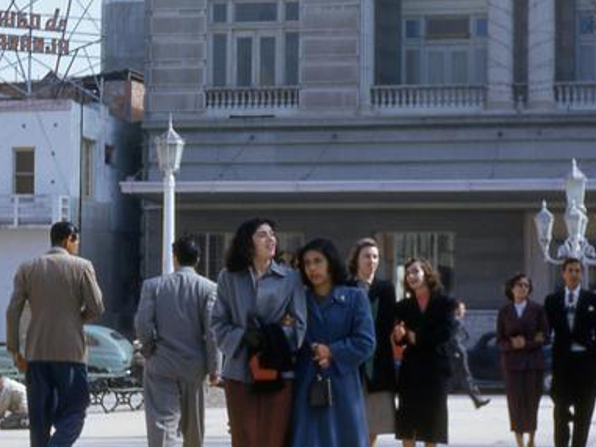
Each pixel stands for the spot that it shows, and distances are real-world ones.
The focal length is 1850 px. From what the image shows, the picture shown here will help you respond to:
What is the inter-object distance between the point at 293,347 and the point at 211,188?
3550 cm

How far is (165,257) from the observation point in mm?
28348

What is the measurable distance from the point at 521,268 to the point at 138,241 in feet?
43.6

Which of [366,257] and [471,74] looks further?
[471,74]

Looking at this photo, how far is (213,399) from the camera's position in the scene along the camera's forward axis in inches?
1205

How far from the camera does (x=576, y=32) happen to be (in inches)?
1879

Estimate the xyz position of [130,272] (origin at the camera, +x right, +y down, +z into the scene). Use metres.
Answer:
(-4.93, 1.45, 54.30)

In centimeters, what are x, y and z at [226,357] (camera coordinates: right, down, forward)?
(-43, 80, 1104)

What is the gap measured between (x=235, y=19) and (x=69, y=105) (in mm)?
6566

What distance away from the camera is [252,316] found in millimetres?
11042

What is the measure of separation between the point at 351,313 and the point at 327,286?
22cm

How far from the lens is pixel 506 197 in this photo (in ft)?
150

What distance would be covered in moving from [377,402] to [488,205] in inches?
1232

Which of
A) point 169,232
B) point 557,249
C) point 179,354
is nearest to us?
point 179,354

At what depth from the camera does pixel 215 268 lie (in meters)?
48.6

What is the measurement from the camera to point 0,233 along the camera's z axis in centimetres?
5204

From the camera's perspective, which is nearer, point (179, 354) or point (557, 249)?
point (179, 354)

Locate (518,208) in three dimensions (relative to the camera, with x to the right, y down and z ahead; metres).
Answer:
(5.49, -0.37, 46.24)

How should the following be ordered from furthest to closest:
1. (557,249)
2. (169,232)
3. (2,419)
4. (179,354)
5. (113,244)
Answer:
(113,244), (557,249), (169,232), (2,419), (179,354)

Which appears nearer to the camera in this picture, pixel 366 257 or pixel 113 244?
pixel 366 257

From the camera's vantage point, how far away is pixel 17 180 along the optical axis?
52421 mm

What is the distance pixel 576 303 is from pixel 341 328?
6.92m

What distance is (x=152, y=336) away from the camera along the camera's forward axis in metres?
13.7
